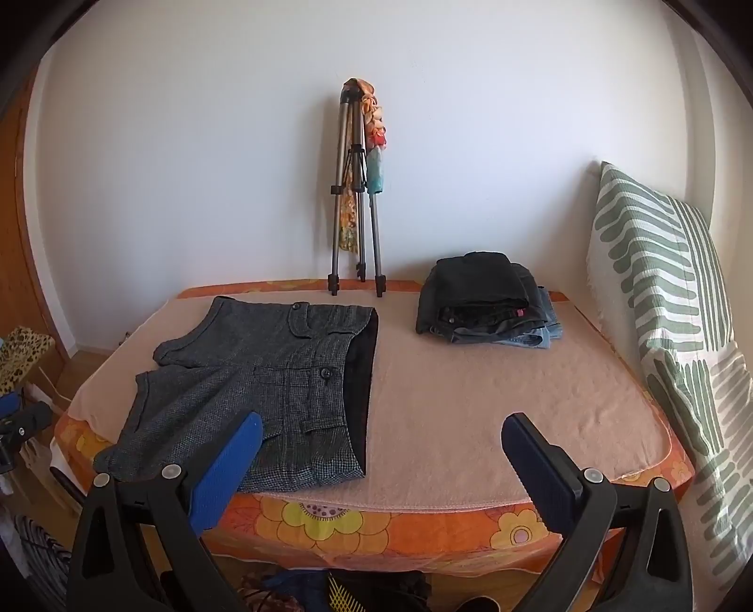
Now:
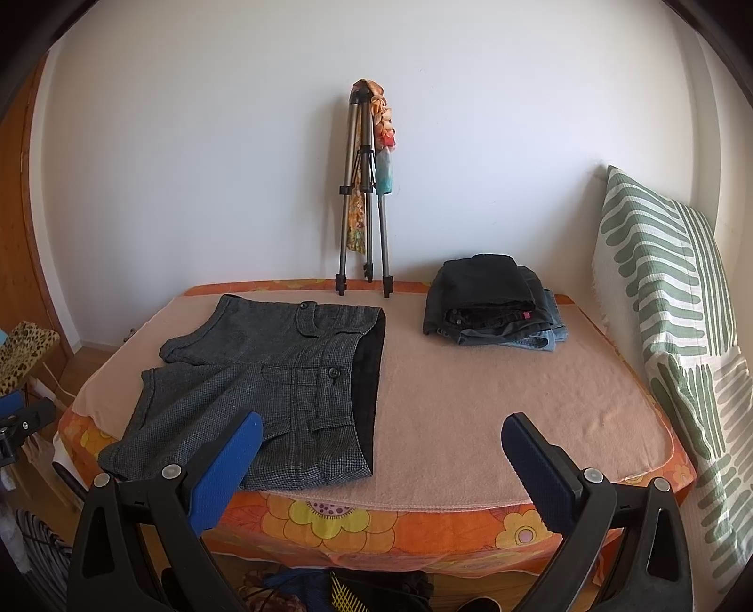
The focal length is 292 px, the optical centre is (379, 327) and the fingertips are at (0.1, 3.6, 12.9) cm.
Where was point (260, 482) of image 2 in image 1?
[252, 484]
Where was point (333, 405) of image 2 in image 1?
[326, 406]
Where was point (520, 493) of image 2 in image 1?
[516, 492]
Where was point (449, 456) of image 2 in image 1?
[443, 455]
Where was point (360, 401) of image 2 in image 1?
[353, 401]
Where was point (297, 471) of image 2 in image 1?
[289, 473]
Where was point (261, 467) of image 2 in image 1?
[254, 469]
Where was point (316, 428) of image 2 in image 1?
[309, 429]
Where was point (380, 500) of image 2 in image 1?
[373, 501]
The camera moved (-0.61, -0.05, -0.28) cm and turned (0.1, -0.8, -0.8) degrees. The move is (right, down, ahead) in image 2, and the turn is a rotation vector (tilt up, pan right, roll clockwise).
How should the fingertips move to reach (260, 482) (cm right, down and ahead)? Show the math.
Match in image 1: (252, 484)
Lens distortion: too large to triangulate
Depth by eye ≈ 25.5 cm
Right of the camera ≈ -12.6 cm
Down from the camera ≈ 16.2 cm
From the fingertips = (right, down, depth) - fingertips = (-12.6, 16.2, 25.5) - (0.1, 3.6, 12.9) = (-12.7, 12.6, 12.6) cm
Between the fingers? no
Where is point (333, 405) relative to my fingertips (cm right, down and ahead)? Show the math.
Match in image 1: (326, 406)
Lens distortion: small
Corrected for the turn = (326, 406) rotated by (-0.1, 0.8, 0.8) degrees = (329, 406)
Disparity in x = 329 - 333 = -4 px, too small to triangulate
Depth by eye ≈ 37.5 cm
Right of the camera ≈ -6.1 cm
Down from the camera ≈ 10.4 cm
From the fingertips = (right, down, depth) - fingertips = (-6.1, 10.4, 37.5) - (0.1, 3.6, 12.9) = (-6.2, 6.8, 24.6) cm
Between the fingers? no
